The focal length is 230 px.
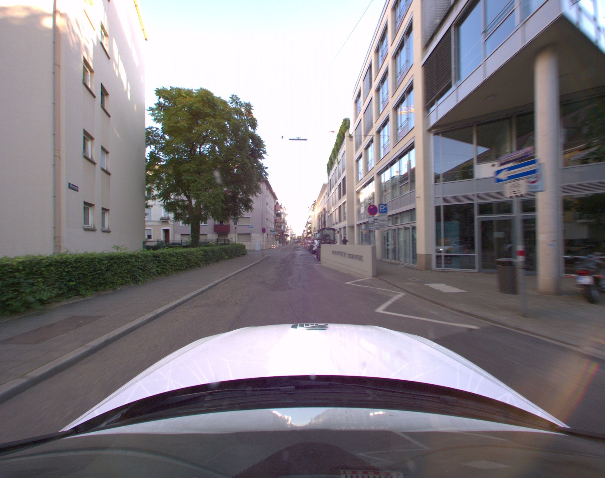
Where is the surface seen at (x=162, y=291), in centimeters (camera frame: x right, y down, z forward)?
(-432, 160, 677)

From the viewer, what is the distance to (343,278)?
8788 mm

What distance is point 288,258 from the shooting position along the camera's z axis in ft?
61.0

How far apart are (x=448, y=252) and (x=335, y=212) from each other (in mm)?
27223

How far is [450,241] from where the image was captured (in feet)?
34.0

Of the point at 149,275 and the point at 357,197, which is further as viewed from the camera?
the point at 357,197

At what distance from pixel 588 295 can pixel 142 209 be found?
883 inches

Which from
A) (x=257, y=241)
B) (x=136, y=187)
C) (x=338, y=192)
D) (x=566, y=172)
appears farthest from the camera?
(x=257, y=241)

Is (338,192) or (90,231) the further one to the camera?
(338,192)

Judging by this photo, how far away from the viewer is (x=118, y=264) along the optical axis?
23.5 ft

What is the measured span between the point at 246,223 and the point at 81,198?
1150 inches

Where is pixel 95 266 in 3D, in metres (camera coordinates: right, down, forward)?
(-5.95, 0.82, 6.39)

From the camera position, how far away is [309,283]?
7643 millimetres

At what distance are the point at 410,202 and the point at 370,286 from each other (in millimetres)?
7118

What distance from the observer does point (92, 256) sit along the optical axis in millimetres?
6246

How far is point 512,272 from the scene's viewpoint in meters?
8.81

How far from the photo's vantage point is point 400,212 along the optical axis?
44.7 feet

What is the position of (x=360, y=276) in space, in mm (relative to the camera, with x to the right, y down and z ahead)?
(2186, 1566, 9245)

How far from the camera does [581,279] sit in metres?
5.21

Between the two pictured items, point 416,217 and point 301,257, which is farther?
point 301,257

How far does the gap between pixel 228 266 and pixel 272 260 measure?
15.7ft

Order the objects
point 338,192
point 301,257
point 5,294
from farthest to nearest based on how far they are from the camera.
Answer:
point 338,192, point 301,257, point 5,294

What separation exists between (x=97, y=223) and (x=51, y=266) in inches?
222
